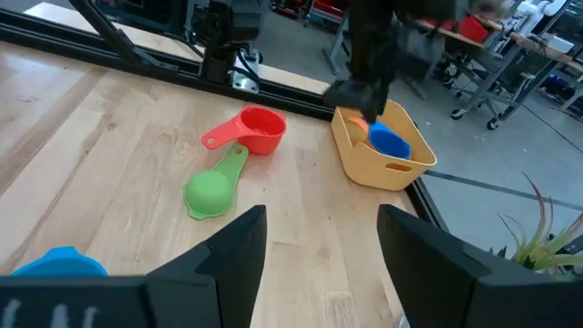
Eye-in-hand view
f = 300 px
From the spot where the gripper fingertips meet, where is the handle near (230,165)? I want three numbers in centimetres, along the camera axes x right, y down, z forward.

[-9.8, -2.0, 30.4]

